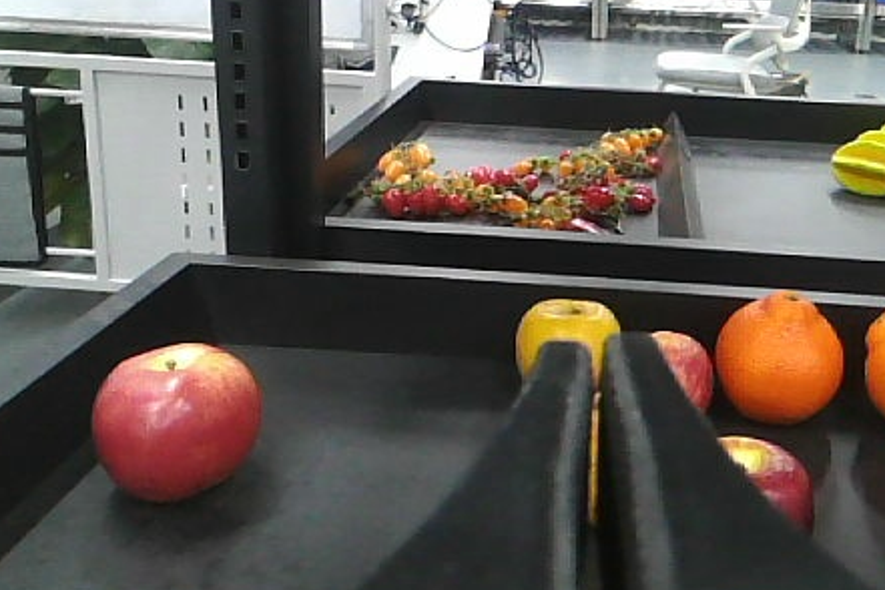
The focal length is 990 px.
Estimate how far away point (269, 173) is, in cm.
84.4
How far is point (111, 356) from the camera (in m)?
0.68
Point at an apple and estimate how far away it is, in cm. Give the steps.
Position in the image: (181, 408)
Opposite edges: (177, 344), (177, 500)
Apparent span = 500 - 344 = 156 px
True span ~ 9.2 cm
Distance = focal length * true span / apparent span = 990 * 9.2 / 156 = 58.4 cm
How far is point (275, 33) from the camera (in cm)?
83.2
